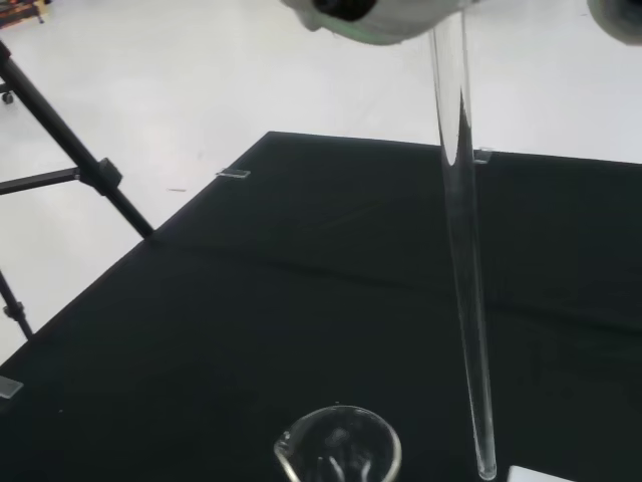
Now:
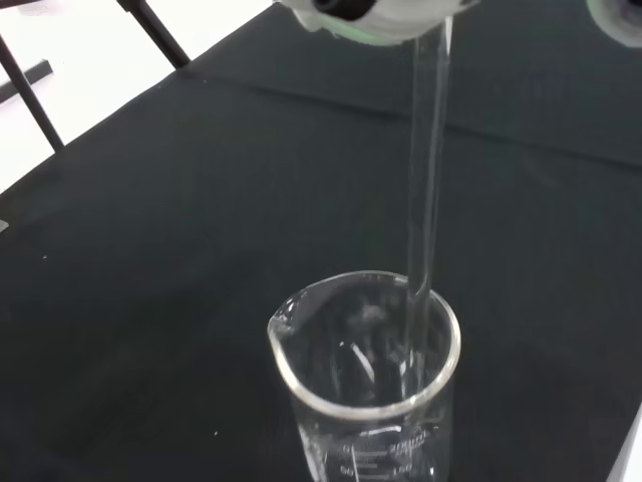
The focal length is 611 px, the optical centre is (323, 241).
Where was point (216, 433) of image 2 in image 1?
out of view
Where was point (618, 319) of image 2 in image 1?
[502, 422]
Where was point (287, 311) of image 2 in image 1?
[285, 439]
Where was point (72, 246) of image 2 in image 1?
[83, 399]
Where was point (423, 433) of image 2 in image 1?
out of view
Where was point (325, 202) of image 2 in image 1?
[285, 346]
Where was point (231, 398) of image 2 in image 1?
out of view
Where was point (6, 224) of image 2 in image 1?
[21, 384]
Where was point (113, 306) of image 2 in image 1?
[127, 447]
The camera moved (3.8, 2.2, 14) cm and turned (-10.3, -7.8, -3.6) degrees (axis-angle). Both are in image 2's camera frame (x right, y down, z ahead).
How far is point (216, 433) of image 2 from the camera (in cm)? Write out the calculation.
Same point in image 1: out of view, so can't triangulate
Estimated depth ~ 31.0 cm
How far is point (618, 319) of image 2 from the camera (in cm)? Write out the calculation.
Same point in image 1: (502, 422)
Lens distortion: small
With the camera's turn undone = (502, 422) rotated by (10.3, 7.8, 3.6) degrees = (579, 327)
Disparity in x = 579 - 618 = -39 px
Pixels from centre = 579 - 323 = 256 px
Depth = (focal length * move right - pixels from centre * move ahead) / disparity = (611 * 3.8 - 256 * 14) / (-39) = (2321.8 - 3584) / (-39) = -1262.2 / (-39) = 32.4 cm
